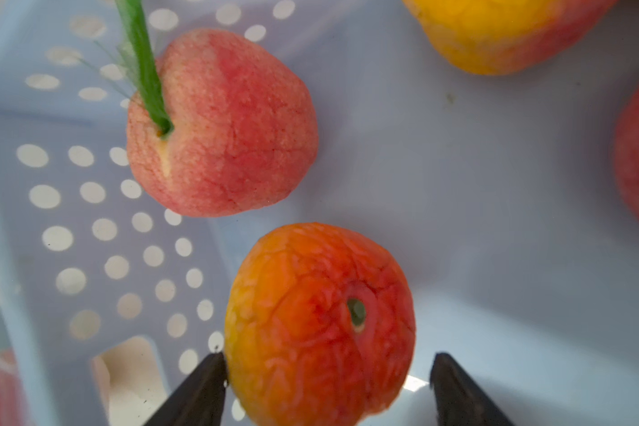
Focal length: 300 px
[request] In which direction, rightward or leftward from the camera, would a sideways sweep of the yellow fruit seen at (x=502, y=2) bring it into contact with the rounded orange-red peach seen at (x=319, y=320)?
[reply] leftward
[request] If this photo were printed on thin paper and viewed from the printed side, on which side would the yellow fruit seen at (x=502, y=2) be: left or right?
[reply] right
[request] Moving sideways, through which edge could the basket seen at (x=460, y=166) leave the frame only after the longer trip: left or right?
[reply] left
